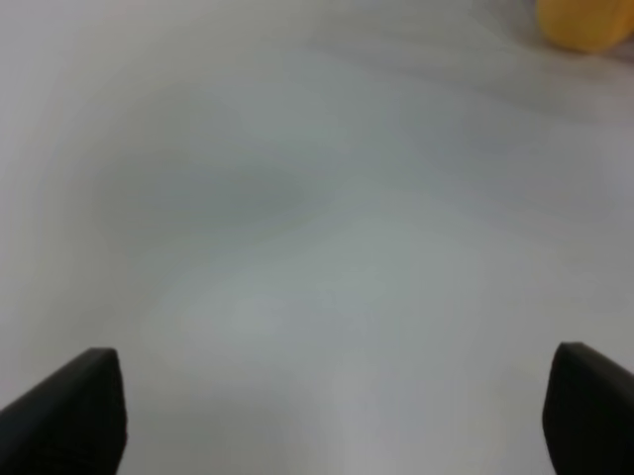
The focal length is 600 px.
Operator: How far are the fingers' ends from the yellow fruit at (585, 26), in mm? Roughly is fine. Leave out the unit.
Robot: 421
